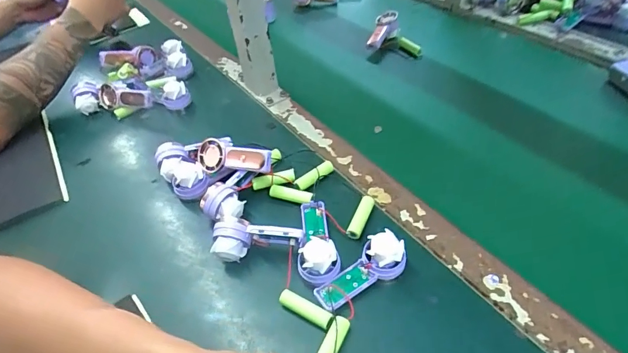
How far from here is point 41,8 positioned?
873 millimetres

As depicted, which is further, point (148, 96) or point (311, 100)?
point (311, 100)

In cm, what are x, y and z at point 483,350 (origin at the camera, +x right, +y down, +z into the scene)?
(13.7, 14.1, 33.0)

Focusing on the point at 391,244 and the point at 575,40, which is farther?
the point at 575,40

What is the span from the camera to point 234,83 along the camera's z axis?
686mm

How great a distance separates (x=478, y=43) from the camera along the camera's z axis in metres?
0.74

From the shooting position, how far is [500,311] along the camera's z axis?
1.161 feet

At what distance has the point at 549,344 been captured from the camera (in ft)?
1.08

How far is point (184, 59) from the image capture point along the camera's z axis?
71.1 cm

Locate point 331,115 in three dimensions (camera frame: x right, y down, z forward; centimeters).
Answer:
(3.4, -12.0, 80.5)

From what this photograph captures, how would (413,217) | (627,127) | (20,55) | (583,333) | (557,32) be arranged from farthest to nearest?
(557,32), (20,55), (627,127), (413,217), (583,333)

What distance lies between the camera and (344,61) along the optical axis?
76.9cm

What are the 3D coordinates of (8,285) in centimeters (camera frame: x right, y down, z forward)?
(-22.4, 8.0, 29.9)

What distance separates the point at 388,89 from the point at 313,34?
0.845 feet

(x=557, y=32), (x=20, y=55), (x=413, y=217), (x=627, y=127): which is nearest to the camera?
(x=413, y=217)

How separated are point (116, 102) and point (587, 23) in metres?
0.74

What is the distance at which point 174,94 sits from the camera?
63.1 centimetres

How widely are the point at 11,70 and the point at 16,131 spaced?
0.09 meters

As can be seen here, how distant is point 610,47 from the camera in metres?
0.61

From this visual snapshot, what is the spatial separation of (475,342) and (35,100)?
0.66m

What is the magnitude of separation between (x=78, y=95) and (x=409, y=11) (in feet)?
2.03

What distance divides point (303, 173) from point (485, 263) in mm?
216

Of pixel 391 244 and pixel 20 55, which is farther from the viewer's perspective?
pixel 20 55
